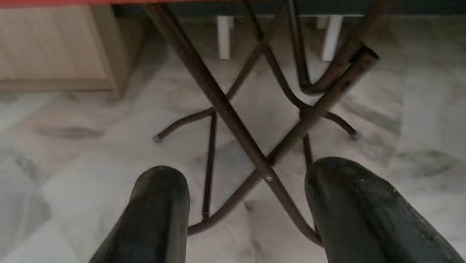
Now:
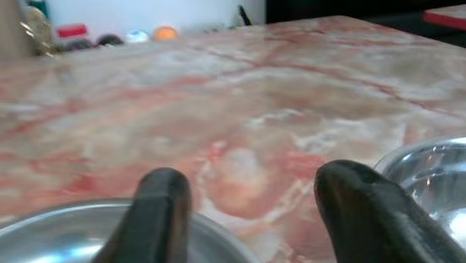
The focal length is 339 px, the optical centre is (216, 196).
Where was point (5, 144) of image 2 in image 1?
out of view
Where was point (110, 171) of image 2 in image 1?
out of view
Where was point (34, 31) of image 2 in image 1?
out of view
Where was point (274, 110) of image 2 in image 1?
out of view
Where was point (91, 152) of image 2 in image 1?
out of view
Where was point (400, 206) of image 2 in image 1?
on the gripper
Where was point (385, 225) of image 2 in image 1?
on the gripper
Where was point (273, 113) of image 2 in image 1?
out of view
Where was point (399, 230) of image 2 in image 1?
on the gripper
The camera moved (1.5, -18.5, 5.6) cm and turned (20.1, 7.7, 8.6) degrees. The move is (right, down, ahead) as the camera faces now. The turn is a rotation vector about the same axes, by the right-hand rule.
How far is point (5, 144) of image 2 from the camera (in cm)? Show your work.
Same point in image 1: out of view, so can't triangulate
Depth: about 37.1 cm
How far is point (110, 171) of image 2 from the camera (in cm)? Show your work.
Same point in image 1: out of view, so can't triangulate
Depth: about 29.3 cm
